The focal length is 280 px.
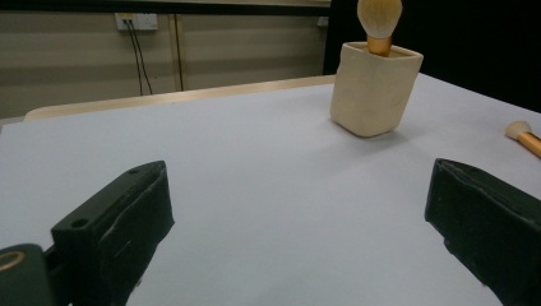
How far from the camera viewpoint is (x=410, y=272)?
0.21 m

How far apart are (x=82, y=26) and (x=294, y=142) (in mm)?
1268

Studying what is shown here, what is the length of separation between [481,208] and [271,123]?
0.33 m

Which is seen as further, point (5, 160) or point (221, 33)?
point (221, 33)

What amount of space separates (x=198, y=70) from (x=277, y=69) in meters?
0.51

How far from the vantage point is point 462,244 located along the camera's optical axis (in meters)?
0.08

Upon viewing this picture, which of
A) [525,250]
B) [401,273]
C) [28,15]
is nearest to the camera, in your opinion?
[525,250]

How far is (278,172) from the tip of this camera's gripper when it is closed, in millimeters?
183

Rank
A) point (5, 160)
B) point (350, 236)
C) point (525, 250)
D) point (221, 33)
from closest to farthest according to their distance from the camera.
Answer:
point (525, 250)
point (350, 236)
point (5, 160)
point (221, 33)

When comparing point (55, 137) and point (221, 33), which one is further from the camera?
point (221, 33)

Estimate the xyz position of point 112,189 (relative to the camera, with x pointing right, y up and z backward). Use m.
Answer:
(-0.041, -0.009, -0.071)

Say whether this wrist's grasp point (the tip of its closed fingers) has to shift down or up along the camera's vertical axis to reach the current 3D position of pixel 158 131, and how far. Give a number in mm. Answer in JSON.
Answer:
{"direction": "up", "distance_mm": 34}

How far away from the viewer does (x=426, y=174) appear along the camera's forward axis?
0.32 meters

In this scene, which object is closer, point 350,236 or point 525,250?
point 525,250

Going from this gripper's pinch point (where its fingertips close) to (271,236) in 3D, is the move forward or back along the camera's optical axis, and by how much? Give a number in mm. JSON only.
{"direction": "forward", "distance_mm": 111}

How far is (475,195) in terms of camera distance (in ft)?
0.24

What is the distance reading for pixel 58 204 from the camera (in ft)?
0.77

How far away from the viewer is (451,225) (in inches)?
3.26

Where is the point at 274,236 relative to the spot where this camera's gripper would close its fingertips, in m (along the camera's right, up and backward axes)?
(-0.006, -0.060, -0.111)

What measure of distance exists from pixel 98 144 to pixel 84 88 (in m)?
1.21

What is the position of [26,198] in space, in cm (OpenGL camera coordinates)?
(-21.3, -3.9, -23.8)

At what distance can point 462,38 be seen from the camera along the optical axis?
2.784 ft

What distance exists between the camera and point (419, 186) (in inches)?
11.66

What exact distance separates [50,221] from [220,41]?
145.8cm

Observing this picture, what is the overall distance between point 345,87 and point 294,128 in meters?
0.09

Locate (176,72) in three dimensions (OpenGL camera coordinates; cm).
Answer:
(-50.1, 43.2, -146.7)

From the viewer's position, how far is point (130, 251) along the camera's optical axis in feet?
0.22
